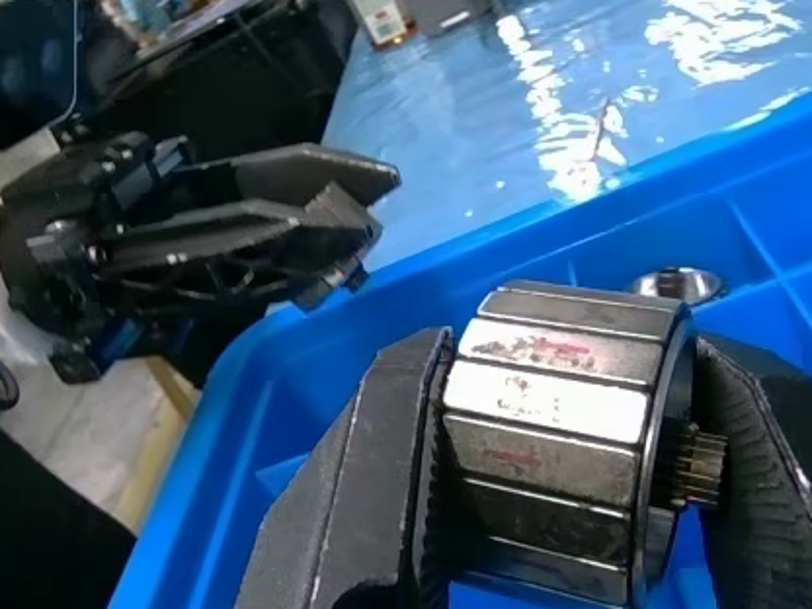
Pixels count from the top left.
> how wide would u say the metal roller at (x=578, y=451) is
2.9 cm or so.
